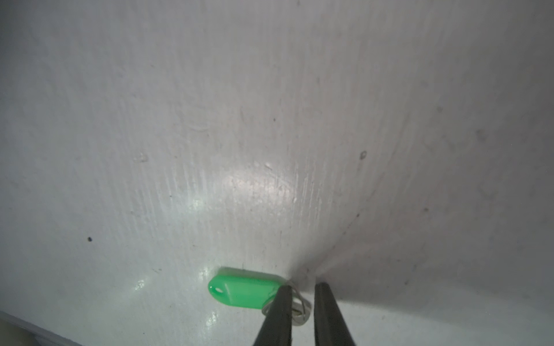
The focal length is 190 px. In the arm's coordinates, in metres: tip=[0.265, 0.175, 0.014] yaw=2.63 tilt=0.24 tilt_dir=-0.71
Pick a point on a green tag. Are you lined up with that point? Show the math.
Green tag: at (243, 289)
Where the gripper would land: (294, 288)
Gap right in the picture ≈ -0.027 m
Gap up in the picture ≈ -0.004 m
Picture right, in the arm's axes = (cos(yaw), sin(yaw)) = (cos(2.63), sin(2.63)) = (-0.872, 0.490)
Picture up, in the arm's axes = (-sin(yaw), cos(yaw)) = (-0.490, -0.872)
Move = gap right × picture right + gap up × picture up = -0.027 × (-0.872, 0.490) + (-0.004) × (-0.490, -0.872) = (0.026, -0.010) m
New position = tip + move = (0.265, 0.175) + (0.026, -0.010) = (0.291, 0.165) m
Length of the move = √(0.026² + (-0.010)²) = 0.028 m
Lined up (within 0.02 m)? 0.028 ≥ 0.02, so no
